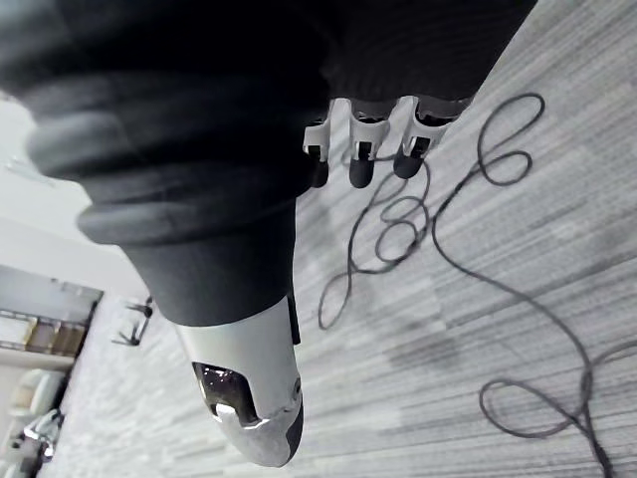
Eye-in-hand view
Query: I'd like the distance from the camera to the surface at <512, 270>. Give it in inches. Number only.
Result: 21.1
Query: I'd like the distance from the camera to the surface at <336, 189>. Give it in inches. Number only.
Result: 39.6
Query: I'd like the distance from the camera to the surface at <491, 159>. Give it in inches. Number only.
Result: 24.5
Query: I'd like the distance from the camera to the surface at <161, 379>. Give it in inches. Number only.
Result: 63.5
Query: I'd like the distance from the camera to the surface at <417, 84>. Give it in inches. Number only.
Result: 3.0
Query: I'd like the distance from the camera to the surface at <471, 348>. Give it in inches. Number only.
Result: 21.4
